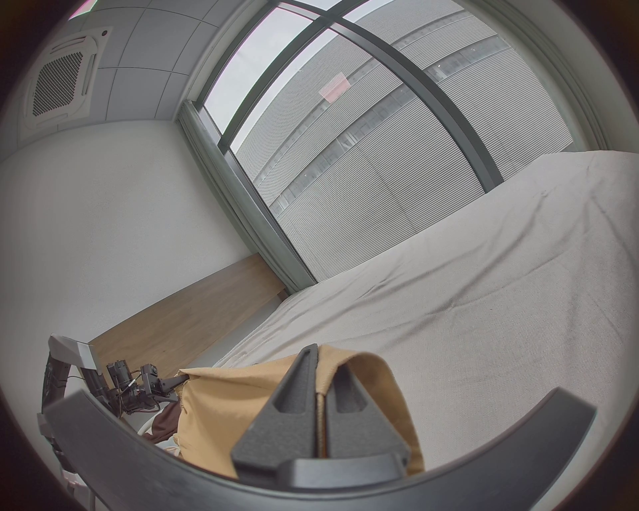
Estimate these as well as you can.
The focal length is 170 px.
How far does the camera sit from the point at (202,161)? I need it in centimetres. About 131.1 cm
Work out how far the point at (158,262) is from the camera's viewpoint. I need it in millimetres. About 872 mm
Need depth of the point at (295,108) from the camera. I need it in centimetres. About 102.7 cm
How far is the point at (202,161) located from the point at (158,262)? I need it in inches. About 40.9 in
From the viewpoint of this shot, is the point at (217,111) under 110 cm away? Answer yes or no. No
